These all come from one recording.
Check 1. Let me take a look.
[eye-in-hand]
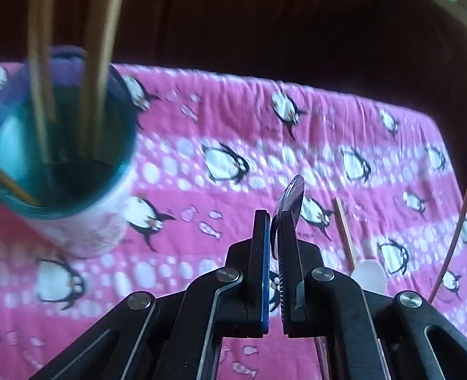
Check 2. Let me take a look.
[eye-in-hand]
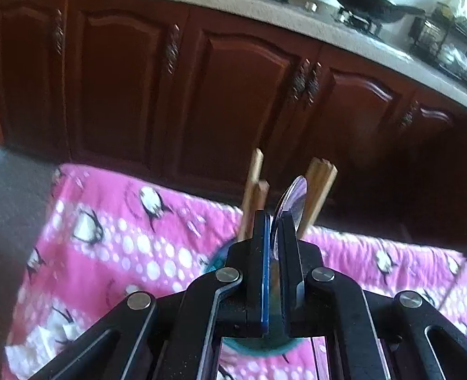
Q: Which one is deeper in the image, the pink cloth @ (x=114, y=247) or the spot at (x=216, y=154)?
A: The spot at (x=216, y=154).
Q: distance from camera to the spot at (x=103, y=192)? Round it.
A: 39 centimeters.
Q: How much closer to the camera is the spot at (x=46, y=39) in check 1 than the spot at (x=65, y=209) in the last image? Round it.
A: 22 centimeters.
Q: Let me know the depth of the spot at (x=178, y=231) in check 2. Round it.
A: 39 centimeters.
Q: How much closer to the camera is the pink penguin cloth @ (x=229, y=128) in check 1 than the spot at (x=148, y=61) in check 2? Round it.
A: 43 centimeters.
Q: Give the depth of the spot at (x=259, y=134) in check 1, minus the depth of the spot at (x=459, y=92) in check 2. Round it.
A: -42 centimeters.
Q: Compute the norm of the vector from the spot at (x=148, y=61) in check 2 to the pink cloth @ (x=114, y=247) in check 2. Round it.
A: 62 centimeters.
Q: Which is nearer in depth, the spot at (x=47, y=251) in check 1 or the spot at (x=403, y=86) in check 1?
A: The spot at (x=47, y=251) in check 1.
